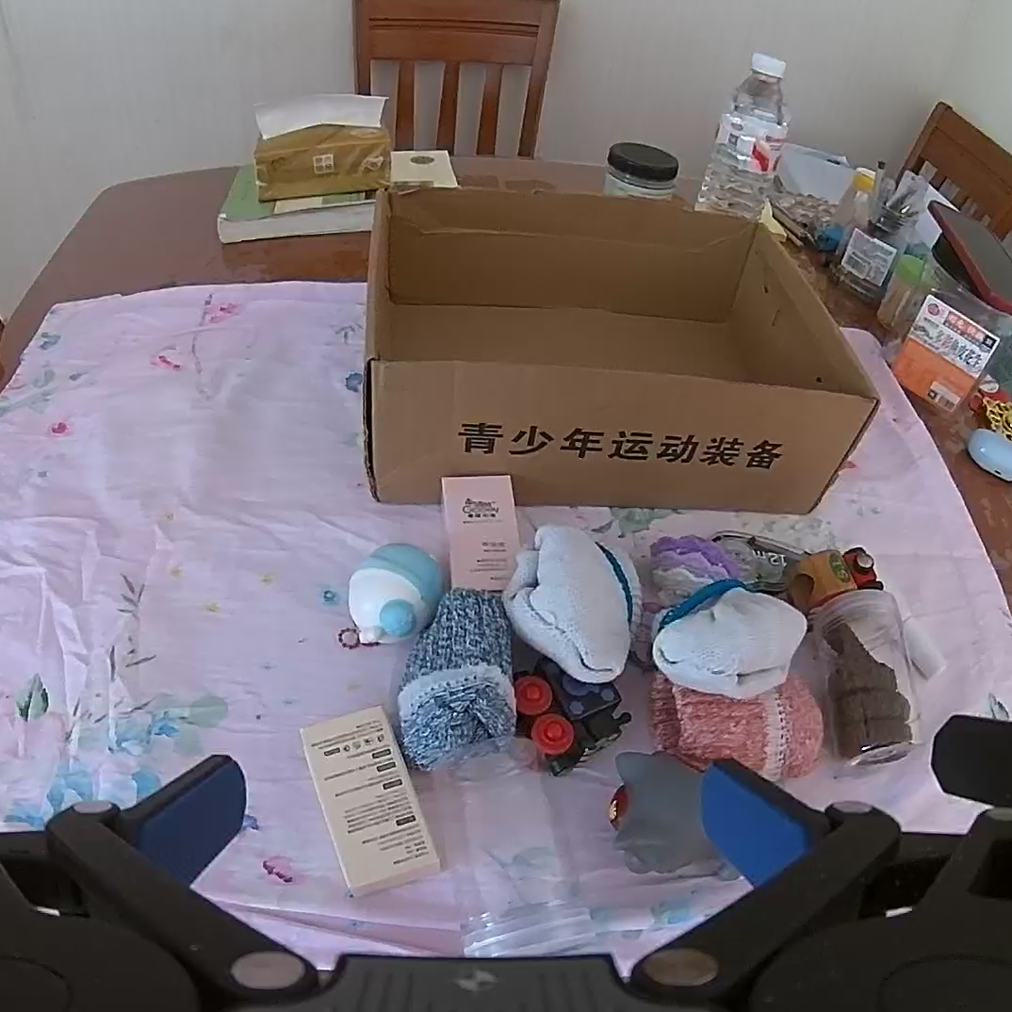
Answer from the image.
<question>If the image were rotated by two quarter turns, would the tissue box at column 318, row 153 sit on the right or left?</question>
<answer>right</answer>
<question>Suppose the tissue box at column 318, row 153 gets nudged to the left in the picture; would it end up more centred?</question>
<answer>no</answer>
